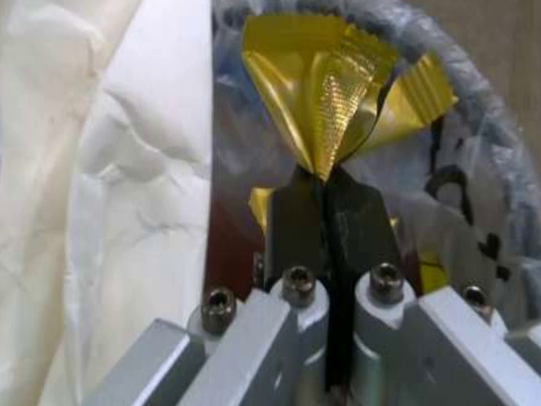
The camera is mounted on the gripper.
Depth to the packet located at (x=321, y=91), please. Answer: 0.130 m
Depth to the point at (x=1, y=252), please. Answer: 0.136 m
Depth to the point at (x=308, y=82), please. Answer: 0.131 m
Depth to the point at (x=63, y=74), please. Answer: 0.155 m
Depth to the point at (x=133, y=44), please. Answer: 0.160 m
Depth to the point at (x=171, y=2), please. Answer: 0.177 m
